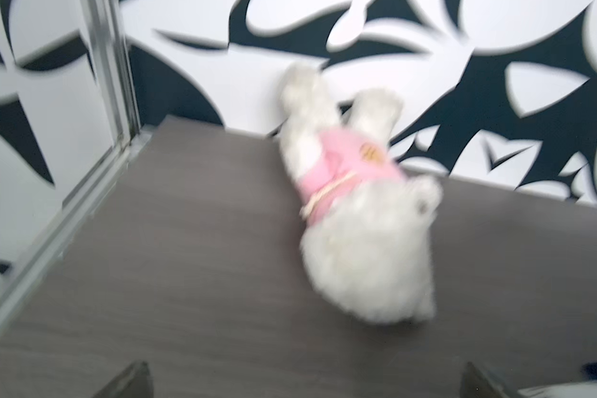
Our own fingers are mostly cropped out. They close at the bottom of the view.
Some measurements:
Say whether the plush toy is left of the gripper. nope
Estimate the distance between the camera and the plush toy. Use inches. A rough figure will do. 10 inches.
